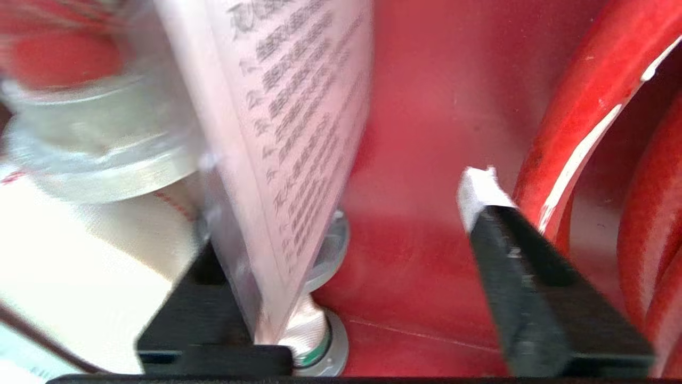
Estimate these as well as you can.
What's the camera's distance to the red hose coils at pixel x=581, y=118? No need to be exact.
11 cm
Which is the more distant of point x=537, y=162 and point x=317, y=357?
Point x=317, y=357
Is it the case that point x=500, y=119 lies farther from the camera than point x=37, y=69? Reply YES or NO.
YES
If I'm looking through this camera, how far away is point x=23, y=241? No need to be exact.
19 cm
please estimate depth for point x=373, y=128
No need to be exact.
23 cm
